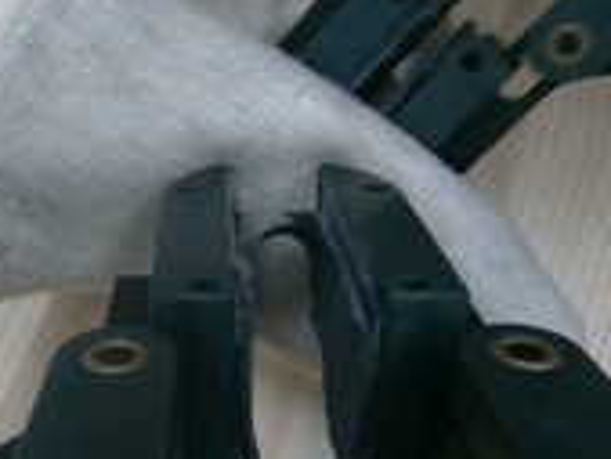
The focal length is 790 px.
the surface at (x=377, y=449) z-depth	3.2 inches.
Euclidean the surface at (x=171, y=330)–the surface at (x=500, y=178)	3.9 inches.
depth of the surface at (x=562, y=410)	2.6 inches.
sensor-to-surface at (x=312, y=59) distance	4.3 inches.
nearest to cam (the surface at (x=417, y=370)|the surface at (x=587, y=117))	The surface at (x=417, y=370).
the surface at (x=587, y=117) distance from the surface at (x=377, y=449)	4.1 inches.
spatial distance the surface at (x=312, y=59) to the surface at (x=562, y=410)	2.4 inches.
